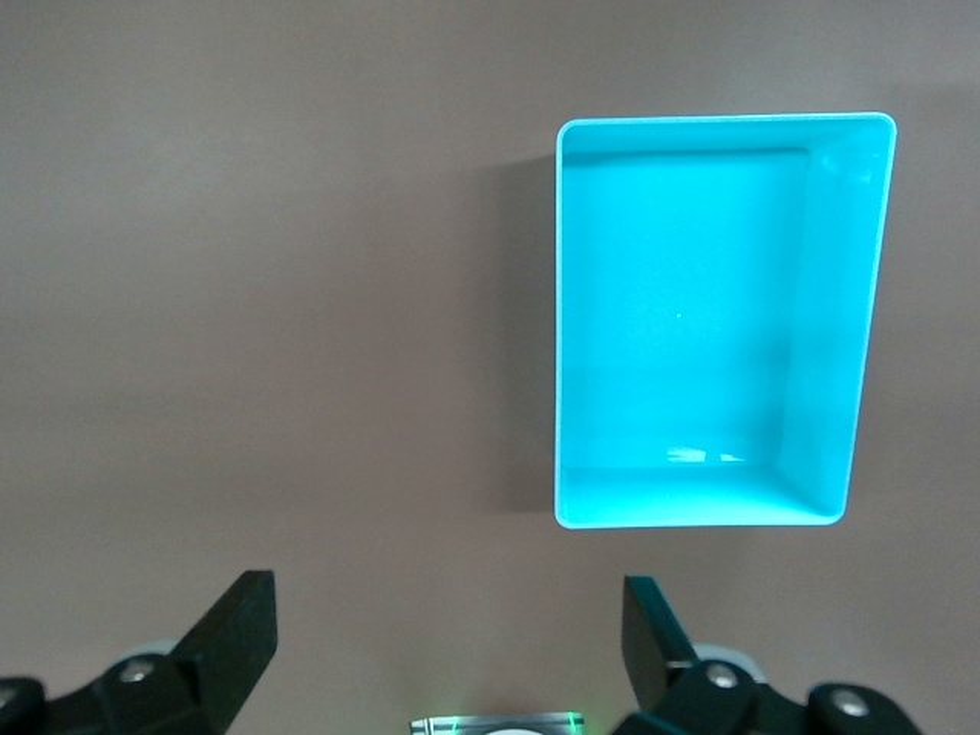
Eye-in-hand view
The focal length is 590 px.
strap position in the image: not in the image
